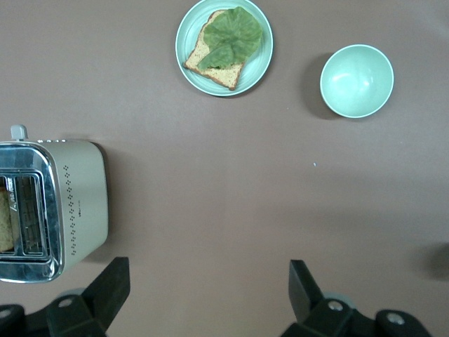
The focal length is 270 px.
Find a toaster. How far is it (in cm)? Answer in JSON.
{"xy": [53, 192], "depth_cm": 45.7}
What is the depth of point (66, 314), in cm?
9.8
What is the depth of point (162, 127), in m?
0.604
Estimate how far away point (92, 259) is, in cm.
65.6
